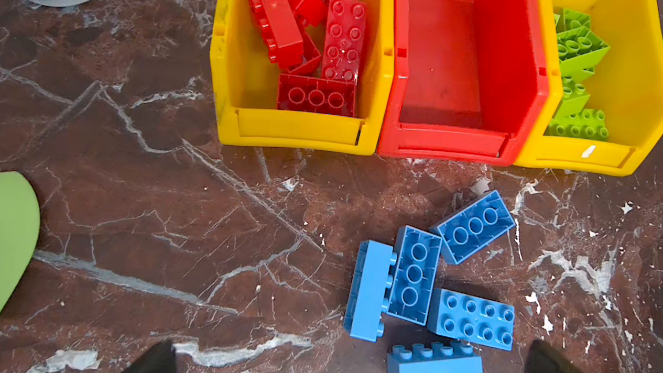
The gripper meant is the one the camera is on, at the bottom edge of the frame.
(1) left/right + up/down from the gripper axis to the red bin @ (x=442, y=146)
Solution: You'd move 7.9 centimeters to the right and 3.0 centimeters down.
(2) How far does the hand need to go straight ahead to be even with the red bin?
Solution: 20.0 centimeters more.
